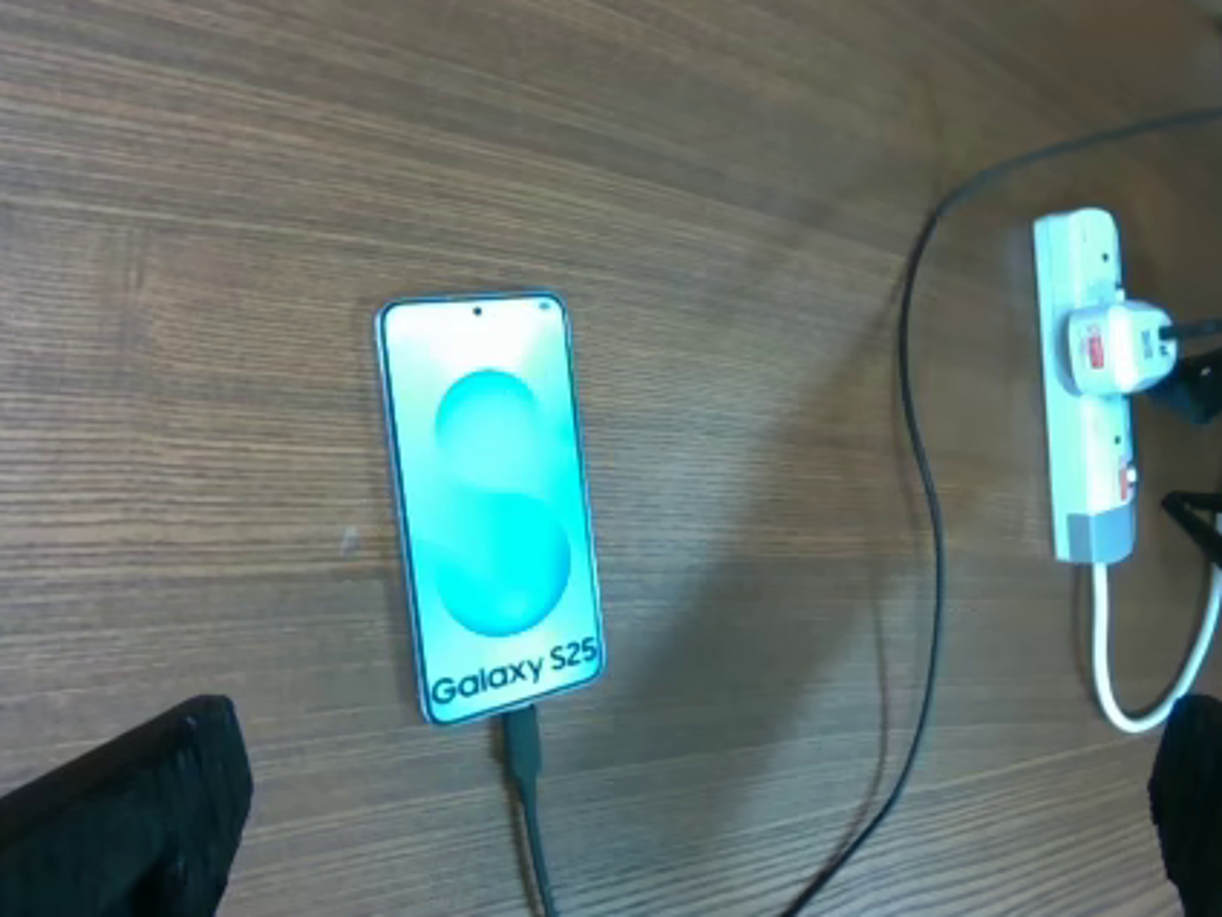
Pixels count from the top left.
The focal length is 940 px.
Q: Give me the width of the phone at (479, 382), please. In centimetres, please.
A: 6.9
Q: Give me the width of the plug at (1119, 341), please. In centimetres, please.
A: 5.9
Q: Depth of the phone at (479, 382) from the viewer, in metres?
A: 0.329
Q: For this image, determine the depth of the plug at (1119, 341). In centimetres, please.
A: 50.1
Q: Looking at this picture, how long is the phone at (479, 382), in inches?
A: 5.8
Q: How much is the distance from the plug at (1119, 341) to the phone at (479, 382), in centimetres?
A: 34.9
